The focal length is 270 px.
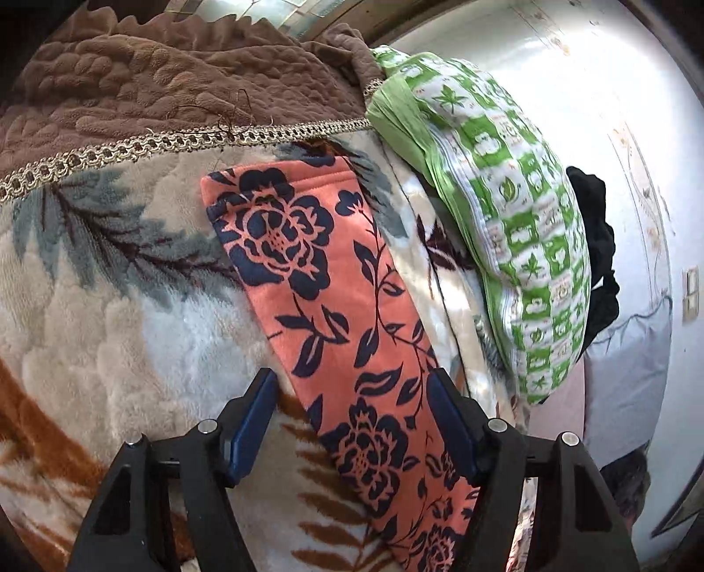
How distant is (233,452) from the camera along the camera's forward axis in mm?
66

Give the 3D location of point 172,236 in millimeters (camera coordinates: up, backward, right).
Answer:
(27, -90, -72)

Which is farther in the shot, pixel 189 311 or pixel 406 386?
pixel 406 386

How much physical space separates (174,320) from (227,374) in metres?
0.03

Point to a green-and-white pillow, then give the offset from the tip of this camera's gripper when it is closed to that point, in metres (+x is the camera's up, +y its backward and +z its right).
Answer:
(506, 210), offset (0.120, -0.080, 0.145)

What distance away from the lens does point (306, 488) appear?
10.8 cm

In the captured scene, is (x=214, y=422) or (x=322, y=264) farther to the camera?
(x=322, y=264)

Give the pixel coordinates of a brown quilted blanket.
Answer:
[144,79]

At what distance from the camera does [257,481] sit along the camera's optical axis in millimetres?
92

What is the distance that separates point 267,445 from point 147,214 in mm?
109

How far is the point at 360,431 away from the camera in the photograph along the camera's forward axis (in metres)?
0.14

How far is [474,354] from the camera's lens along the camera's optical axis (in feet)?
0.89

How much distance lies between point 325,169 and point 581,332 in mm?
395

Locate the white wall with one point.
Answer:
(572,87)

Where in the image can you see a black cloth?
(594, 246)

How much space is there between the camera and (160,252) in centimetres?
8.5

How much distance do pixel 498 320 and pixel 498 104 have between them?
0.26 meters

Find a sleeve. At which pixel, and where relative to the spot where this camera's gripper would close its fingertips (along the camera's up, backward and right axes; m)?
[316,281], offset (0.046, -0.011, -0.018)

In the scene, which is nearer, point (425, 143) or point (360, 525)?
point (360, 525)

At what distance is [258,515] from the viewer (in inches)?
3.33

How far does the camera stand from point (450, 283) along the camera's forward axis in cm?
25.8

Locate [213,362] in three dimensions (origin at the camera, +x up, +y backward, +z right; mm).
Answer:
(-23, -94, -54)

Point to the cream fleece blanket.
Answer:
(110,317)
